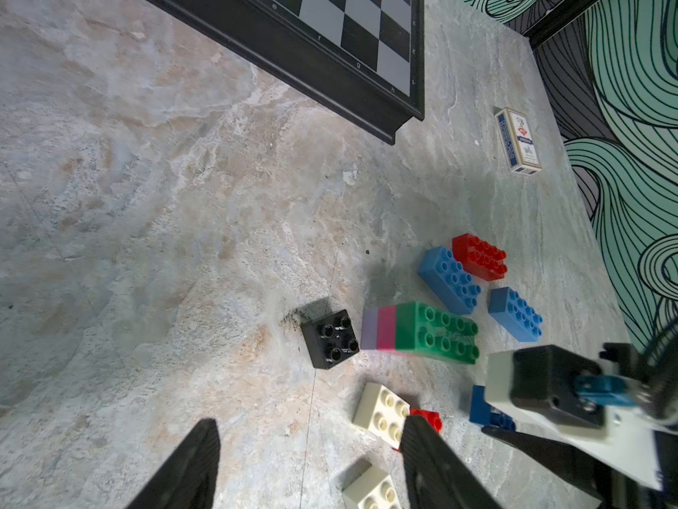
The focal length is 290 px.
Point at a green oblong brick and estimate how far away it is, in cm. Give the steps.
Position in the image: (436, 332)
Opposite edges: (432, 357), (441, 310)
Span in pixels = sqrt((441 - 432)**2 + (357 - 310)**2) = 48 px
Real span ~ 3.2 cm
Distance from the camera = focal length * real span / span in pixels = 290 * 3.2 / 48 = 19.3 cm
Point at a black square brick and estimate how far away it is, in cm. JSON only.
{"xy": [331, 338], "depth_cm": 20.7}
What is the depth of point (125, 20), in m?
0.207
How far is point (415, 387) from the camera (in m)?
0.257
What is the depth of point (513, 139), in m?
0.431
